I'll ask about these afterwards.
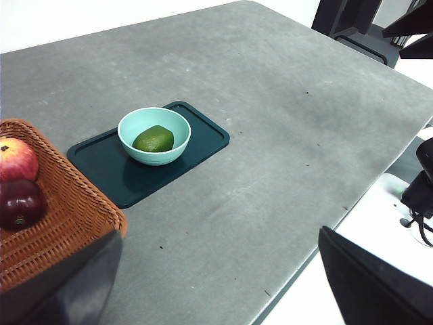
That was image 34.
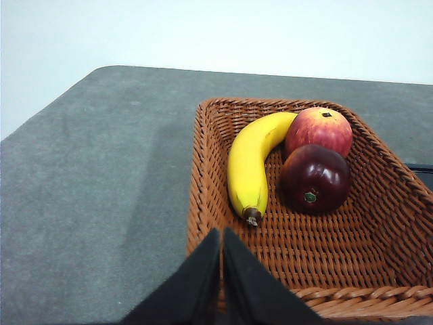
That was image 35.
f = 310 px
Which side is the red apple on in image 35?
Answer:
right
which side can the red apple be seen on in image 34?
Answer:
left
